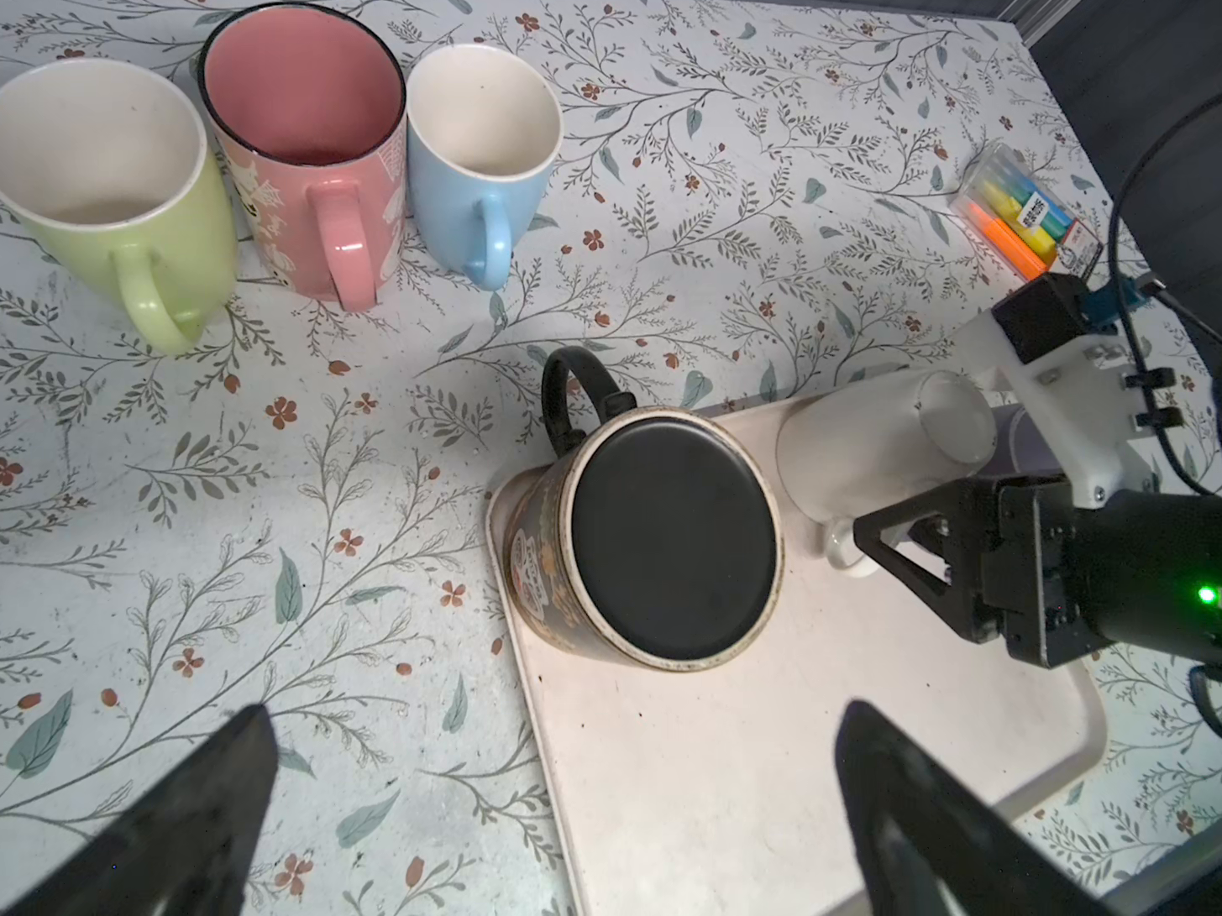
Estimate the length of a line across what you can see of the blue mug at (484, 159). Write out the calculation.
True span: about 12.5 cm
Edge pixels: (483, 288), (486, 45)
Span in pixels = sqrt((486 - 483)^2 + (288 - 45)^2) = 243 px
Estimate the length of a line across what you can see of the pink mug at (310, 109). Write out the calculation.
True span: about 13.4 cm
Edge pixels: (272, 3), (376, 290)
Span in pixels = sqrt((376 - 272)^2 + (290 - 3)^2) = 305 px
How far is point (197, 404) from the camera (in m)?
0.310
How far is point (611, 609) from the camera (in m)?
0.217
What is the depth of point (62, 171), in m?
0.265
